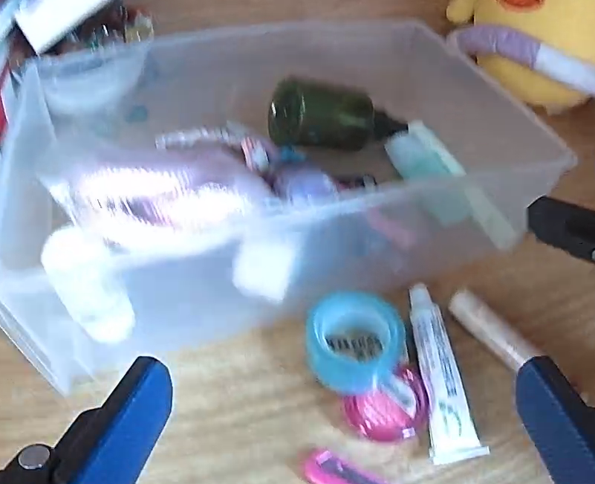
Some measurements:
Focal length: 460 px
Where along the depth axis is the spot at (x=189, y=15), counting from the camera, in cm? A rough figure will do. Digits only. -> 34
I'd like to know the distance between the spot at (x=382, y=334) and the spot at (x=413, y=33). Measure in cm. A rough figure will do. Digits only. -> 21
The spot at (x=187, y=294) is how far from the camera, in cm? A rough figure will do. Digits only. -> 16
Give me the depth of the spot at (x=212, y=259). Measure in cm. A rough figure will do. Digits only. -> 15
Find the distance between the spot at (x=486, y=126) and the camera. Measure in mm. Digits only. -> 245
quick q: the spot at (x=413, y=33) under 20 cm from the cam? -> no
